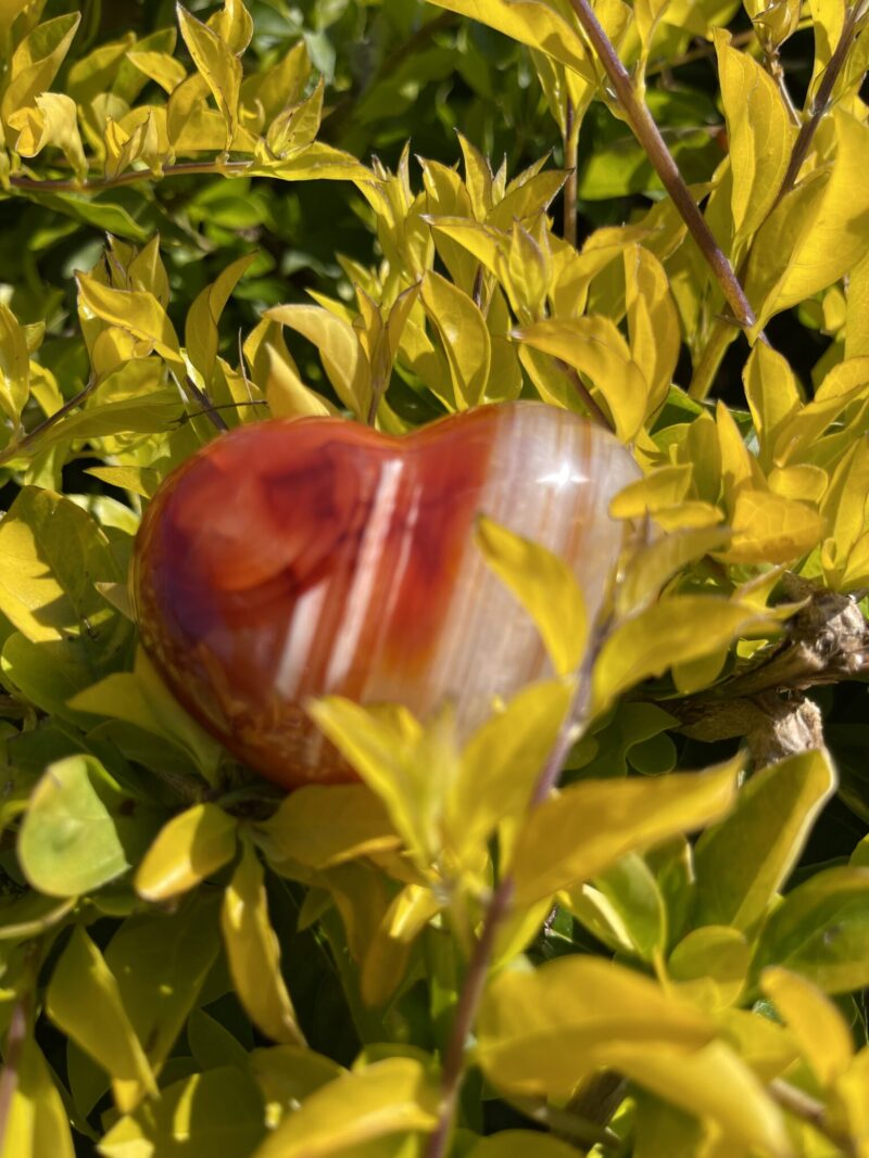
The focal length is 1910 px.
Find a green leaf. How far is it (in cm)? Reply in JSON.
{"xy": [575, 1022], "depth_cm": 20.4}
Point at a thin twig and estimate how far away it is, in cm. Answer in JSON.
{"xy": [571, 173], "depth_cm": 30.1}
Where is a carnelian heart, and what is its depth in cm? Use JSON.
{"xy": [363, 569], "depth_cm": 23.5}
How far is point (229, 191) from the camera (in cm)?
39.1
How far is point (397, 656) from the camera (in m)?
0.235
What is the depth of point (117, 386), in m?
0.304
